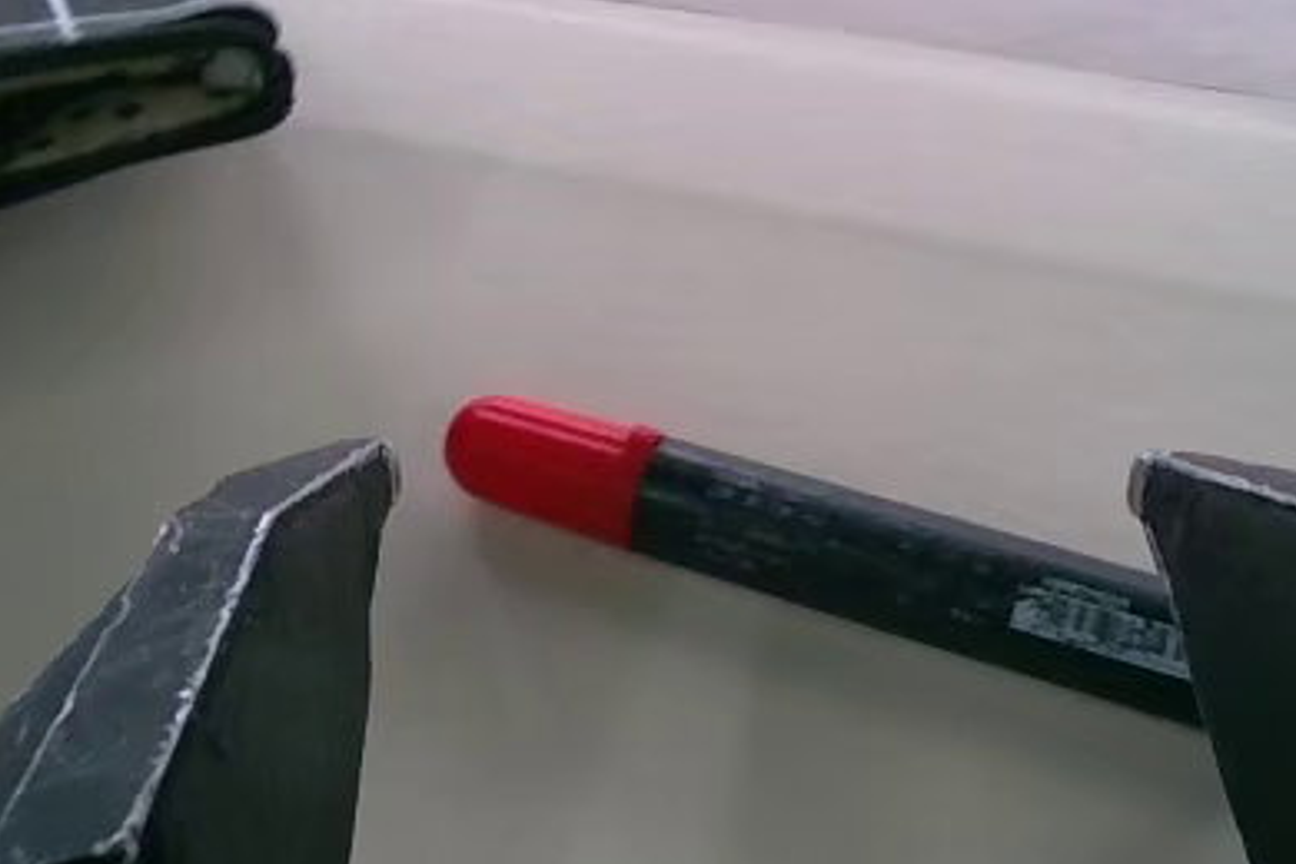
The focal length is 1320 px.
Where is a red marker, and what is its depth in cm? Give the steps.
Pixel: (795, 533)
Endpoints: (812, 610), (850, 490)
Size in the image = √((850 − 812)² + (610 − 490)²) = 126 px
Physical size ≈ 1.8 cm
Distance from the camera = focal length × physical size / size in the image = 1320 × 1.8 / 126 = 18.9 cm
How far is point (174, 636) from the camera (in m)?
0.067
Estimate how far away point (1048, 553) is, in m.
0.180
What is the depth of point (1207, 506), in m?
0.093
